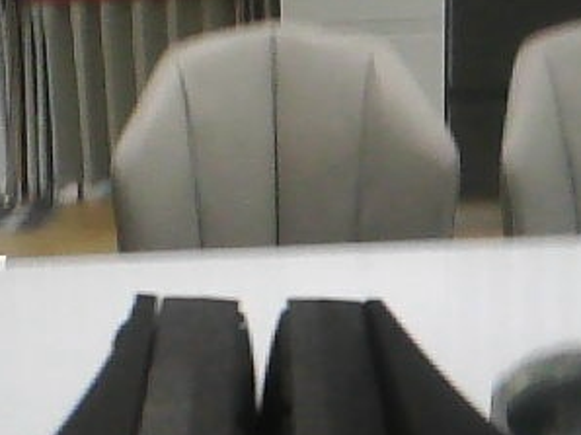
How far do you reckon the surface at (x=546, y=379) is from the surface at (x=326, y=270)? Reply in plain English.
Answer: About 42.2 cm.
How far is the surface at (x=326, y=270) from me, looking through this camera? Reply in plain English.
Answer: It's 86.6 cm away.
What depth would a depth sensor at the camera report for the surface at (x=566, y=250)? Reply in plain English.
Answer: Maybe 90.2 cm.
Answer this for the image: the surface at (x=133, y=184) closer to the camera than the surface at (x=291, y=420)? (Y/N)
Answer: N
the camera and the surface at (x=223, y=221) less than 55 cm apart? (Y/N)
Answer: N
At what distance from the camera does the surface at (x=519, y=149) appear? Reply in plain English.
Answer: 126.1 cm, roughly.
If you measured straight from the surface at (x=223, y=221) to the surface at (x=133, y=184) with a ruler, what would you get? Reply in plain English.
Answer: Looks like 16.1 cm.
depth of the surface at (x=546, y=379)
Reply in plain English.
Answer: It's roughly 45.4 cm from the lens.
